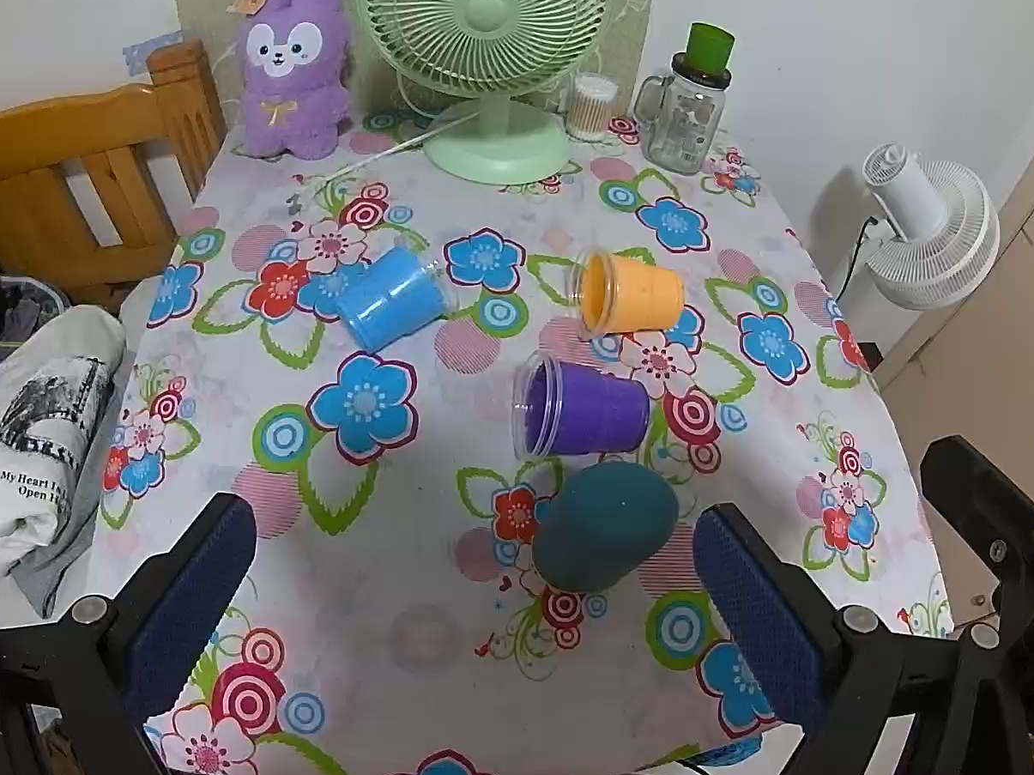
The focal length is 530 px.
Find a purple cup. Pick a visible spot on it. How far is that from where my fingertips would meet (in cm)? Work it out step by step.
Where the fingertips would meet: pixel (469, 483), depth ≈ 13.1 cm
Purple cup: pixel (583, 408), depth ≈ 33.0 cm
Ahead = object depth - fingertip depth = 33.0 - 13.1 = 19.9 cm
Right of the fingertips ≈ 7.2 cm
Down from the fingertips ≈ 0.5 cm
Straight-line distance = sqrt(ahead^2 + right^2 + down^2) = sqrt(19.9^2 + 7.2^2 + 0.5^2) = 21.2 cm
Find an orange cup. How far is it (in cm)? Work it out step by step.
Location: (630, 294)
Edge pixels: (628, 257), (633, 333)
Size in the image = sqrt((633 - 628)^2 + (333 - 257)^2) = 76 px
Real size ≈ 6.2 cm
Depth = focal length * real size / size in the image = 530 * 6.2 / 76 = 43.2 cm
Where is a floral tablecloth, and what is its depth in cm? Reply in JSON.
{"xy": [381, 565], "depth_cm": 32.5}
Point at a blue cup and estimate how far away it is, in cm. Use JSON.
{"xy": [394, 299], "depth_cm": 38.9}
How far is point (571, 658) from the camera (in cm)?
29.1
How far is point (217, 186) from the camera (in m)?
0.553
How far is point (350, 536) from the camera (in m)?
0.335
